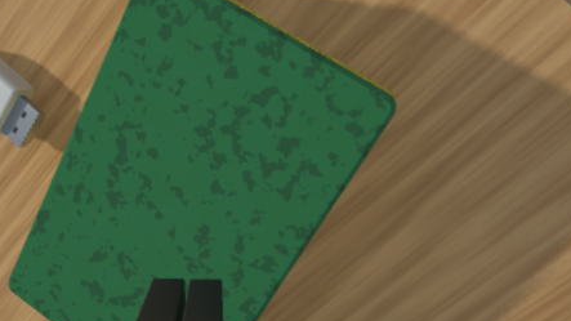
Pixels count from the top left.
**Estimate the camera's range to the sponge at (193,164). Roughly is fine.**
11 cm, roughly.

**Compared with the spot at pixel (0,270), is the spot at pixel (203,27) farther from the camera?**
No.

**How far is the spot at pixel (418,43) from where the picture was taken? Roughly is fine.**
I'd estimate 13 cm.

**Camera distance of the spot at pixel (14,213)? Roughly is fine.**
It's 16 cm away.

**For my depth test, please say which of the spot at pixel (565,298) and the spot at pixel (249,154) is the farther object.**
Farther: the spot at pixel (565,298)

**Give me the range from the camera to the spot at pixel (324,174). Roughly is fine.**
That's 10 cm.

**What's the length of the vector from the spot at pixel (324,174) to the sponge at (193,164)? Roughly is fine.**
About 3 cm apart.

